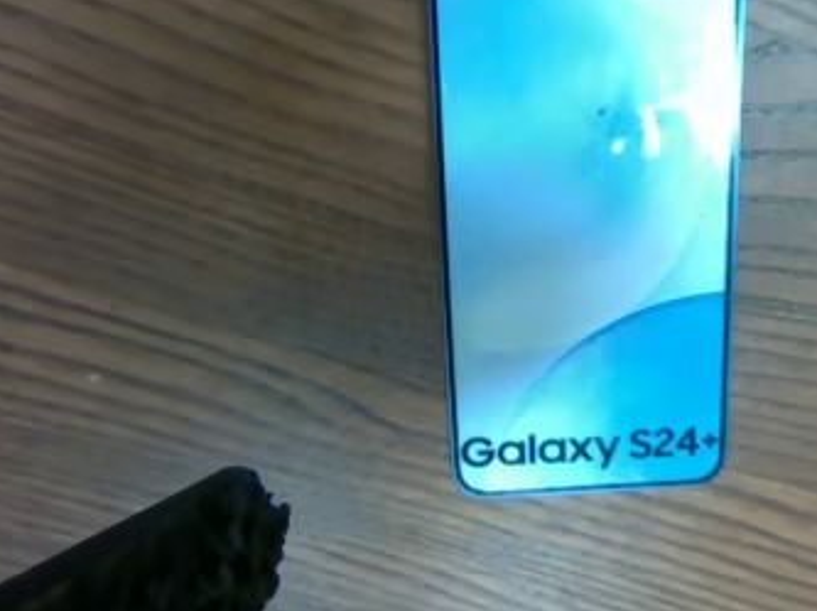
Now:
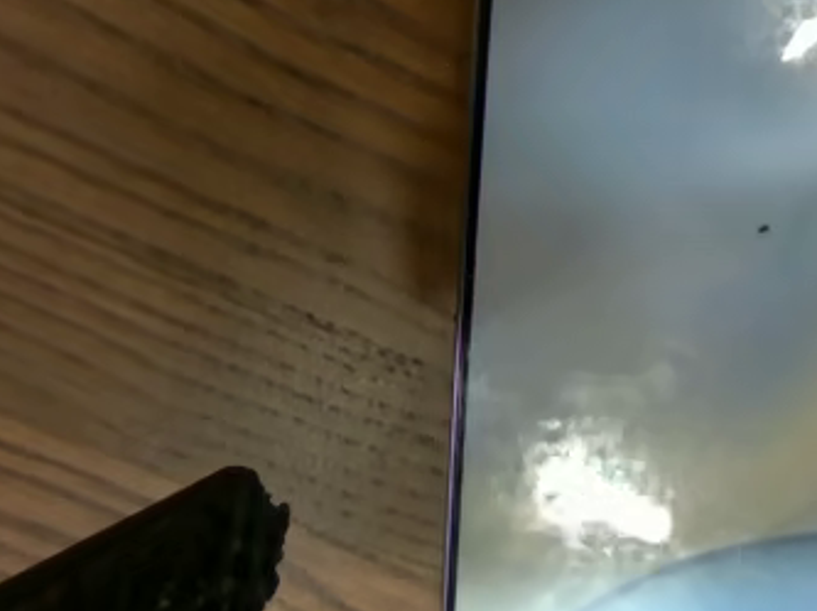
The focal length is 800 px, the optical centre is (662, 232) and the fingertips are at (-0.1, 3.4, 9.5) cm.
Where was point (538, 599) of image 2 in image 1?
[508, 382]
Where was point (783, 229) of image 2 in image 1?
[611, 116]
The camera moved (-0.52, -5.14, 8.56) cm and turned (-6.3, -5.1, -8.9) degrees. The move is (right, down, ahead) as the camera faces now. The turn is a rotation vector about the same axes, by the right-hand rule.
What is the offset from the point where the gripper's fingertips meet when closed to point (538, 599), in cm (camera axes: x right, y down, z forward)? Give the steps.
Same point in image 1: (508, 382)
Lens distortion: small
Corrected for the turn = (508, 382) rotated by (6.3, 5.1, 8.9) degrees = (568, 272)
Parallax in y = 272 − 599 = -327 px
Pixels from centre = 272 − 232 = 40 px
Depth = (focal length × move down − pixels from centre × move ahead) ÷ parallax = (800 × (-5.14) − 40 × 8.56) ÷ (-327) = (-4112 − 342.4) ÷ (-327) = -4454.4 ÷ (-327) = 13.6 cm
Right of the camera = (x − centre x) × depth ÷ focal length = (538 − 662) × 13.6 ÷ 800 = -2.1 cm
Down from the camera = (y − centre y) × depth ÷ focal length = (599 − 232) × 13.6 ÷ 800 = 6.2 cm
From the fingertips = (right, down, depth) − fingertips = (-2.1, 6.2, 13.6) − (-0.1, 3.4, 9.5) = (-2.0, 2.8, 4.1) cm
Would the fingertips close on that exact spot? no
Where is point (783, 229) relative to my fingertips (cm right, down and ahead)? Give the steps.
Same point in image 1: (611, 116)
Lens distortion: small
Corrected for the turn = (611, 116) rotated by (6.3, 5.1, 8.9) degrees = (708, 24)
Parallax in y = 24 − 229 = -205 px
Pixels from centre = 24 − 232 = -208 px
Depth = (focal length × move down − pixels from centre × move ahead) ÷ parallax = (800 × (-5.14) − (-208) × 8.56) ÷ (-205) = (-4112 − (-1780.48)) ÷ (-205) = -2331.52 ÷ (-205) = 11.4 cm
Right of the camera = (x − centre x) × depth ÷ focal length = (783 − 662) × 11.4 ÷ 800 = 1.7 cm
Down from the camera = (y − centre y) × depth ÷ focal length = (229 − 232) × 11.4 ÷ 800 = 0.0 cm
From the fingertips = (right, down, depth) − fingertips = (1.7, 0.0, 11.4) − (-0.1, 3.4, 9.5) = (1.8, -3.4, 1.9) cm
Would the fingertips close on that exact spot? no
